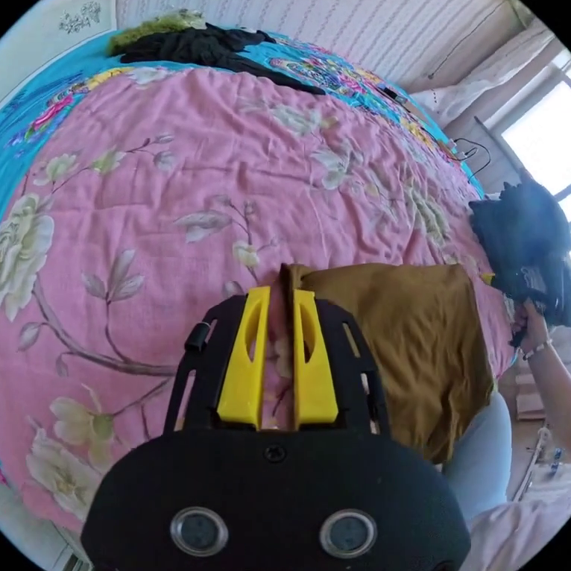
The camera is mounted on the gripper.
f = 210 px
Question: Which of the spot at (139, 229) or the spot at (259, 174) is the shorter distance from the camera?
Answer: The spot at (139, 229)

Question: Identify the one closer to the camera: the spot at (294, 150) or the spot at (338, 280).
Answer: The spot at (338, 280)

Question: How far into the scene is the spot at (118, 382), counting from the camera?
Answer: 14.1 cm

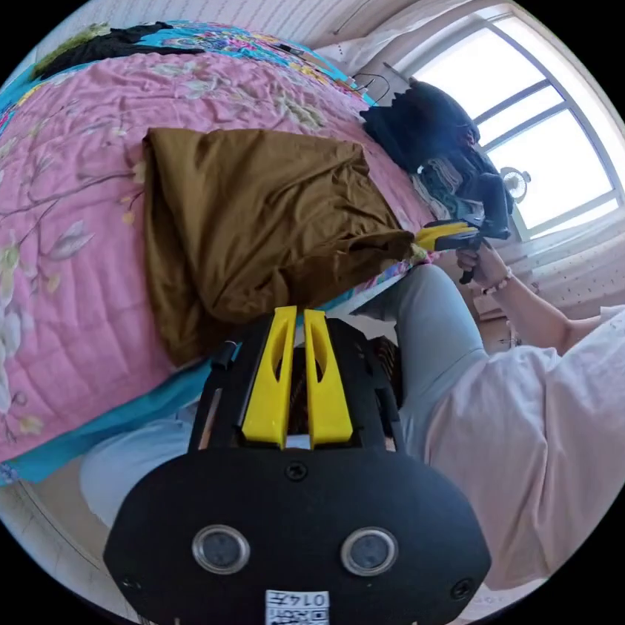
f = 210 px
Question: Which of the spot at (176, 334) or the spot at (473, 193) is the shorter distance from the camera?
Answer: The spot at (176, 334)

Question: Identify the one closer to the camera: the spot at (311, 131) or the spot at (338, 411).
Answer: The spot at (338, 411)

Question: How far into the scene is the spot at (134, 394), counting from the camera?
Answer: 16.0 cm

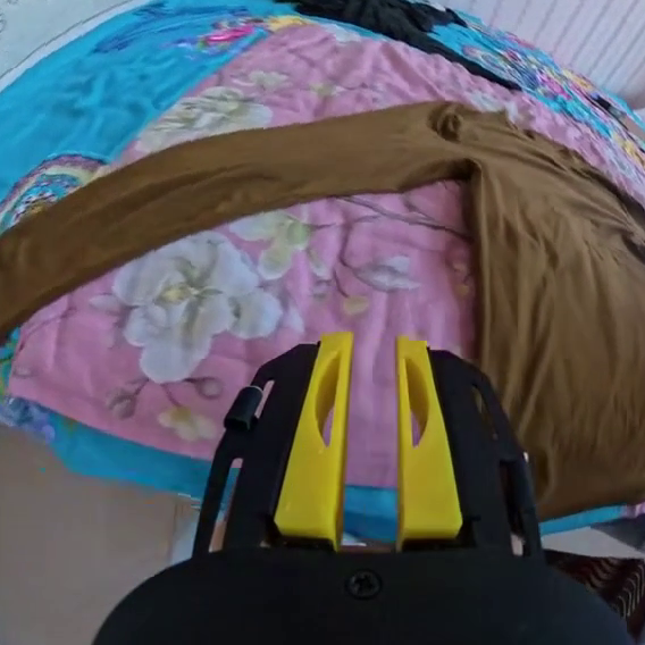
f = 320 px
Question: Which of the spot at (307, 55) or the spot at (264, 140) is the shorter distance from the camera?
Answer: The spot at (264, 140)

Question: Identify the one closer to the camera: the spot at (444, 268) or the spot at (353, 158).
Answer: The spot at (444, 268)

Question: How far into the scene is the spot at (198, 162), counting from the camera?
Answer: 30.7 cm

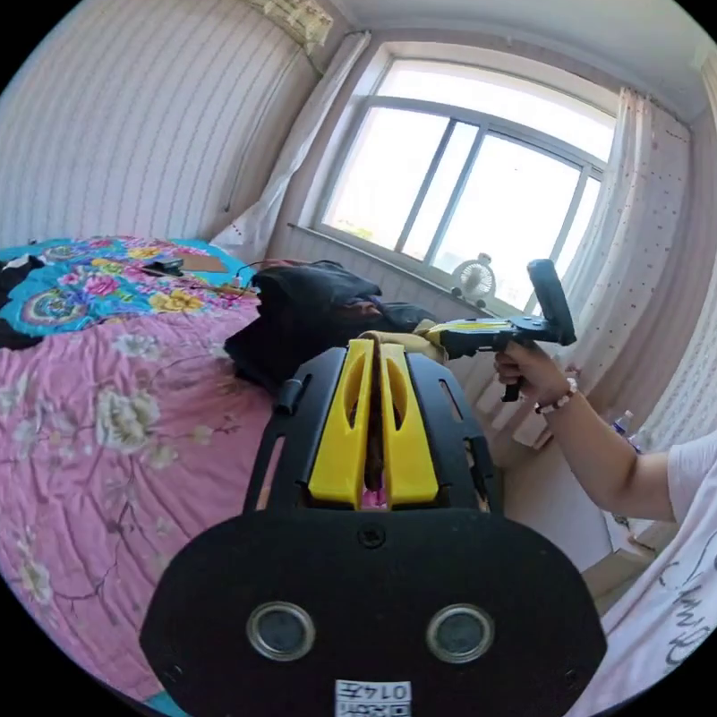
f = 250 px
Question: Which of the spot at (220, 294) or the spot at (398, 256) is the shorter distance from the camera?
Answer: The spot at (220, 294)

Question: Identify the one closer to the camera: the spot at (301, 222) or the spot at (532, 140).
Answer: The spot at (532, 140)

Question: How far into the scene is the spot at (239, 217), counting from the camera?
Answer: 189.4 cm

